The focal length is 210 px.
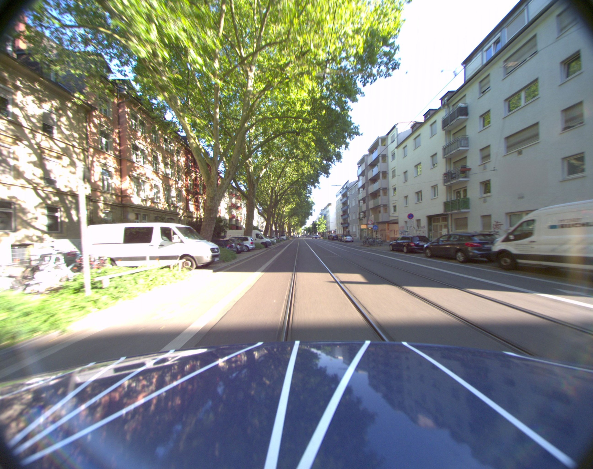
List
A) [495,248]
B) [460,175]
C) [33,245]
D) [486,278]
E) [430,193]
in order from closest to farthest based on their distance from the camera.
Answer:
[486,278]
[495,248]
[33,245]
[460,175]
[430,193]

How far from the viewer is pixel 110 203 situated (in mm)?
18705

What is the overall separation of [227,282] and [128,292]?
2981 mm

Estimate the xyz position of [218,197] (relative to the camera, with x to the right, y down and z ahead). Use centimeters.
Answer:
(-516, -259, 1362)

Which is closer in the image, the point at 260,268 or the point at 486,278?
the point at 486,278

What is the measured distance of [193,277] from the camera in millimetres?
8703

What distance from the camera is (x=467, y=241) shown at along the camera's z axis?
35.0 ft

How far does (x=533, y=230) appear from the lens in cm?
740

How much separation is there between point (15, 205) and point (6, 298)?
13.9m

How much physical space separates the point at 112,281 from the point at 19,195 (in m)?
14.8

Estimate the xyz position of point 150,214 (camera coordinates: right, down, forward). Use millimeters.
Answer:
(-16344, -2450, 23112)

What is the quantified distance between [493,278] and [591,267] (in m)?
2.19

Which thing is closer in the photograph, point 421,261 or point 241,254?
point 421,261

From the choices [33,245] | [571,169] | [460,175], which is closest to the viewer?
[571,169]

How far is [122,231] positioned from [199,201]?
27635 millimetres

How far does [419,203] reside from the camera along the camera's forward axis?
25.4 meters

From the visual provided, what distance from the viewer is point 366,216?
138ft

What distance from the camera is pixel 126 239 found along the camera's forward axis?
9568mm

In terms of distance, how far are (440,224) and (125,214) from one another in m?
32.4

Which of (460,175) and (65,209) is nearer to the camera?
(65,209)

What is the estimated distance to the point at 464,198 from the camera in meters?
20.2

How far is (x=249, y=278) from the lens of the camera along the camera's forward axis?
27.8ft

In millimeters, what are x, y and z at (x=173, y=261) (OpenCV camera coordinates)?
(-5529, 1080, 9300)
